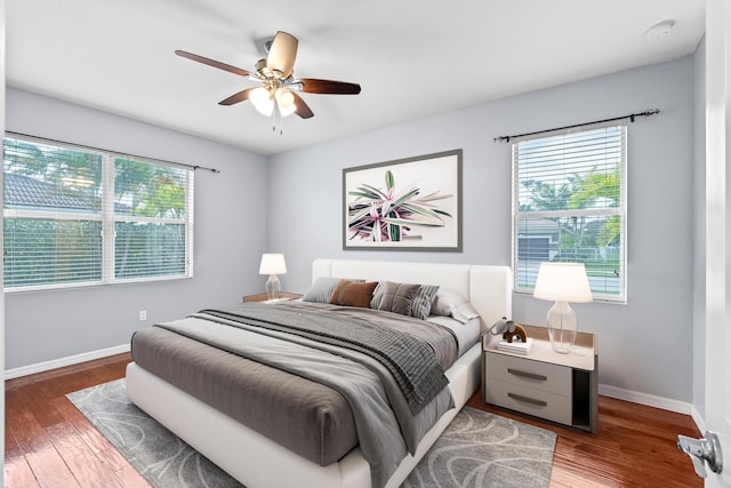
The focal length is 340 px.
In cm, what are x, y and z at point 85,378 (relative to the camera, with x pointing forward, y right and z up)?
(310, -255, -123)

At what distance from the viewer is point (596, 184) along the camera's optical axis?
2836mm

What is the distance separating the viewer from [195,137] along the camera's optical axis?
4395 millimetres

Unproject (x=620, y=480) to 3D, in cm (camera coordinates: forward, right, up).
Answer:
(182, 136, -126)

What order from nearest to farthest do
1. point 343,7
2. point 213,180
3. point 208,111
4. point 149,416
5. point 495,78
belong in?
point 343,7 → point 149,416 → point 495,78 → point 208,111 → point 213,180

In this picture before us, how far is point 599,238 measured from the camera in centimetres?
283

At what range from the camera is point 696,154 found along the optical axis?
2.42 meters

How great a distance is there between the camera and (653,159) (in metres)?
2.62

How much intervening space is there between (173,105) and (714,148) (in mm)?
3990

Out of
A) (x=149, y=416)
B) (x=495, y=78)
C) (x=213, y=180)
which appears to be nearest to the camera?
(x=149, y=416)

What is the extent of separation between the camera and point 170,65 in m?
2.67

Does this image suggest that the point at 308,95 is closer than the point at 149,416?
No

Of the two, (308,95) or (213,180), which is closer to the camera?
(308,95)

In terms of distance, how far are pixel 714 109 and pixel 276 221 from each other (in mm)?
5010

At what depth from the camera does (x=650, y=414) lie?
2.51m

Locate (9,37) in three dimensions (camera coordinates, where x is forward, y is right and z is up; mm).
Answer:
(2301, -2406, 1398)

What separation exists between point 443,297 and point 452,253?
25.4 inches

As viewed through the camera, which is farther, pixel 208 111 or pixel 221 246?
pixel 221 246

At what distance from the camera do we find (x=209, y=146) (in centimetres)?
455

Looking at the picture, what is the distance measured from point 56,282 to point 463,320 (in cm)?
391

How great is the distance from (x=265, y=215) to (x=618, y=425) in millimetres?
4773

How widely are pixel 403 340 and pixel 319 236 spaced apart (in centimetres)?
273

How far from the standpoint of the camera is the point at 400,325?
2.63 metres
